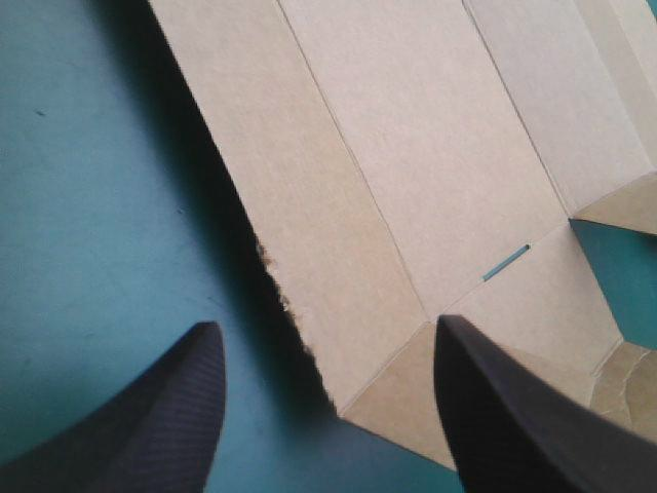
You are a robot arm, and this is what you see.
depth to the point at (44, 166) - 8.1 inches.
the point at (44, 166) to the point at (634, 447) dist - 8.4 inches.
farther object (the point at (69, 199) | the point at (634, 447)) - The point at (69, 199).
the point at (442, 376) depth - 4.4 inches.
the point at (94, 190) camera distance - 8.4 inches.
